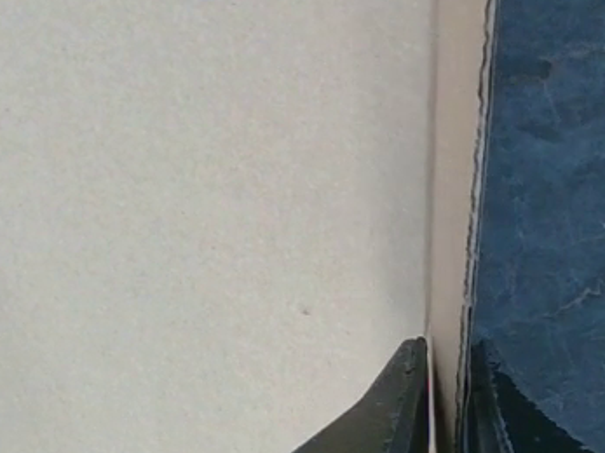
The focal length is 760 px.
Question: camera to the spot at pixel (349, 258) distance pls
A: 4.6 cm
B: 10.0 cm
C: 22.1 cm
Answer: C: 22.1 cm

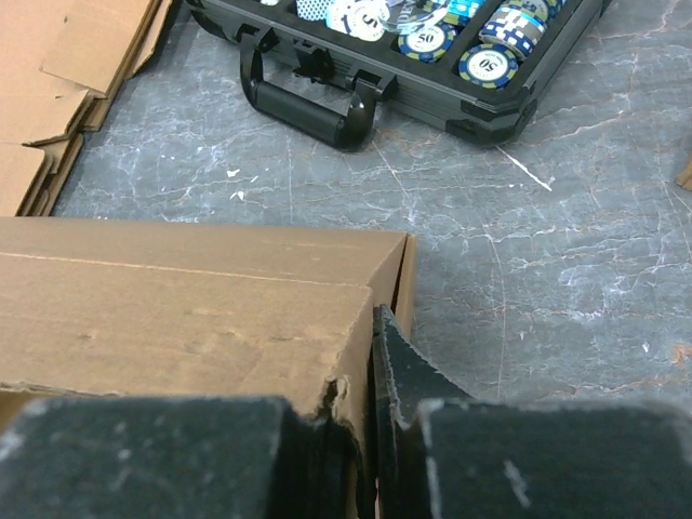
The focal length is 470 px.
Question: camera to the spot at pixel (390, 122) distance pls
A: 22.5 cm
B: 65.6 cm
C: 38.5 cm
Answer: C: 38.5 cm

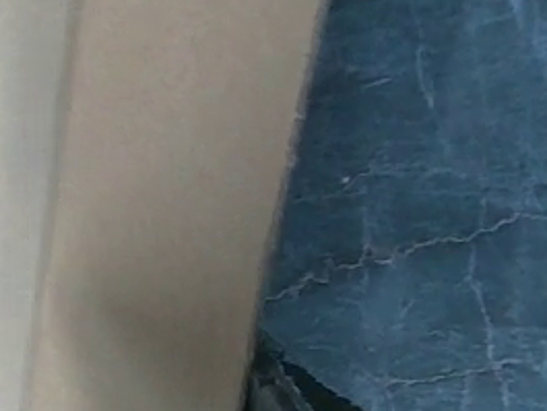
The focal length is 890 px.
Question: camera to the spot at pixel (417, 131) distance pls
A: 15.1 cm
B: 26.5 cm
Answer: A: 15.1 cm

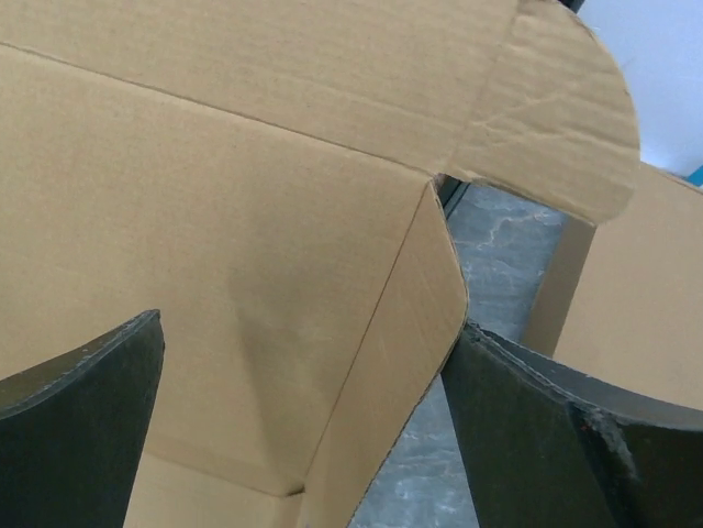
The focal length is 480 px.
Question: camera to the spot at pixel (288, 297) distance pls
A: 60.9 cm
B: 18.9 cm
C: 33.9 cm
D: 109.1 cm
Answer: B: 18.9 cm

